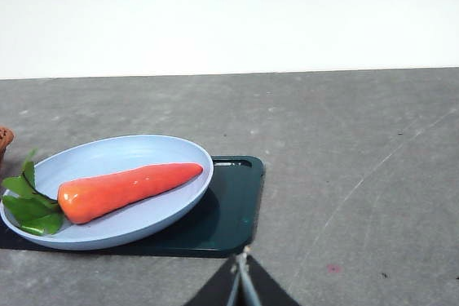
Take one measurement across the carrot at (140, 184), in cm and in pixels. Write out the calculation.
Real span ≈ 13.7 cm
Edge pixels: (60, 206), (202, 168)
Span in the image = √((202 − 60)² + (206 − 168)²) = 147 px
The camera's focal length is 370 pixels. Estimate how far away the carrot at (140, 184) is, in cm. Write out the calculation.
Distance = focal length × real span / span in the image = 370 × 13.7 / 147 = 34.5 cm
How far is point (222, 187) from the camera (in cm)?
38.3
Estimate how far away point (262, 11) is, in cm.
66.6
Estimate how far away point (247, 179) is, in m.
0.39
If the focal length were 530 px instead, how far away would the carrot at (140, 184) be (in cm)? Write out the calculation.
Distance = focal length × real span / span in the image = 530 × 13.7 / 147 = 49.4 cm
